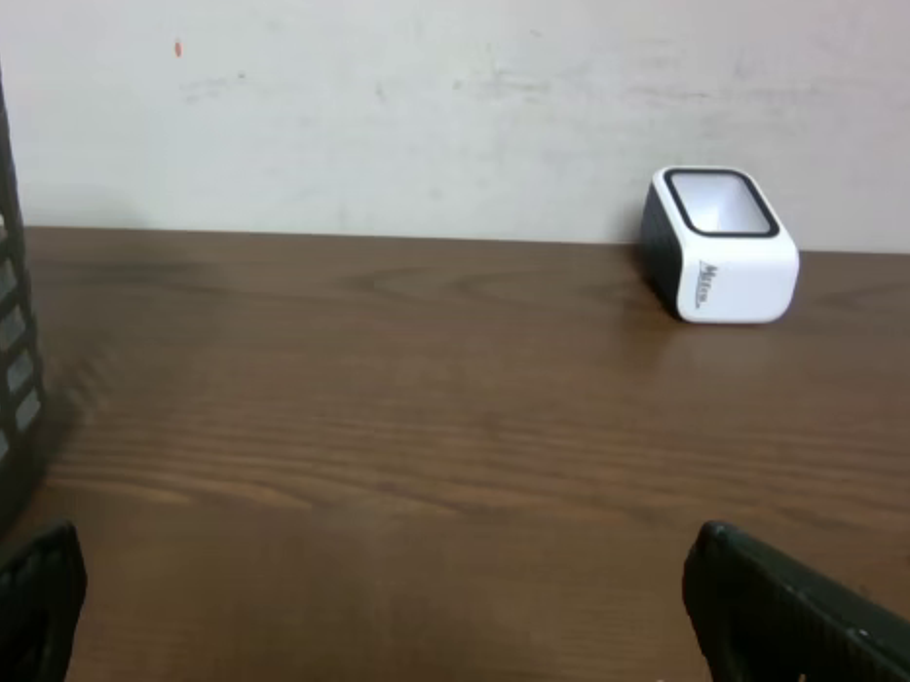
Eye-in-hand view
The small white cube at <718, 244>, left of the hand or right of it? That's right.
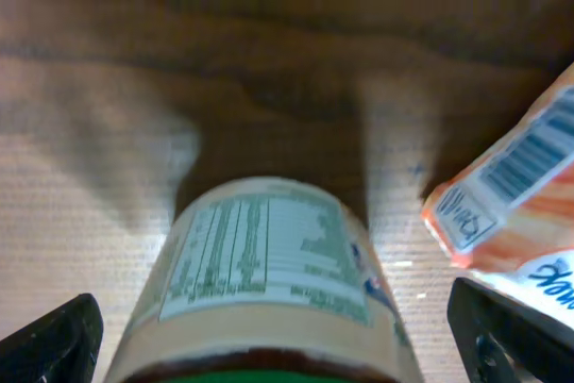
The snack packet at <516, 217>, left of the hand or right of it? That's right.
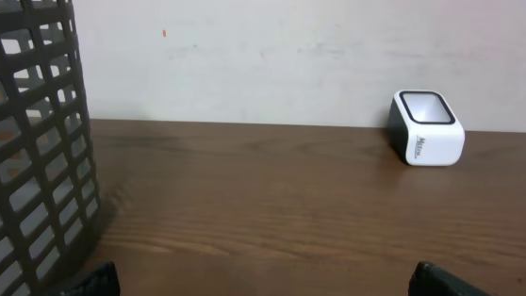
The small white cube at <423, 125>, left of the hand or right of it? That's right.
